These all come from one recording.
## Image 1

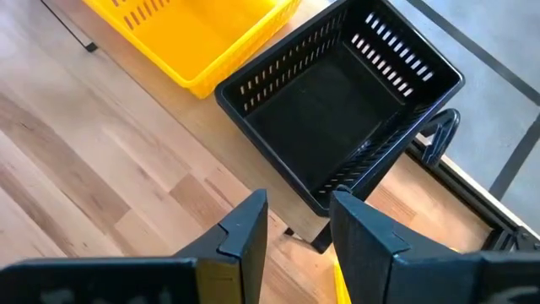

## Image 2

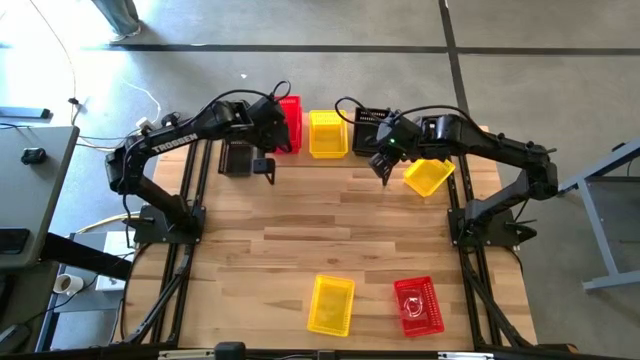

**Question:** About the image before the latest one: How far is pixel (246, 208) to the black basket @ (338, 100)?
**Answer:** 19.8 cm

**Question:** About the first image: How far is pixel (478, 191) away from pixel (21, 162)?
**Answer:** 63.3 cm

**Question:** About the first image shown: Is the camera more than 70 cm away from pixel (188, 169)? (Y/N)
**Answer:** N

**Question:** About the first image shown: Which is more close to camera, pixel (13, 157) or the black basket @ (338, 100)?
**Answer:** the black basket @ (338, 100)

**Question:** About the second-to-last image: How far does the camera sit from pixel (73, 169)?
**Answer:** 35.6 cm

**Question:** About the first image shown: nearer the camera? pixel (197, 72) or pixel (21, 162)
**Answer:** pixel (197, 72)

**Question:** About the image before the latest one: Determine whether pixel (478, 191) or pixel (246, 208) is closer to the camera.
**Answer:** pixel (246, 208)

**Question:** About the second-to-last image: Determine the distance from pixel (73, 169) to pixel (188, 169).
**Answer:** 14.7 cm

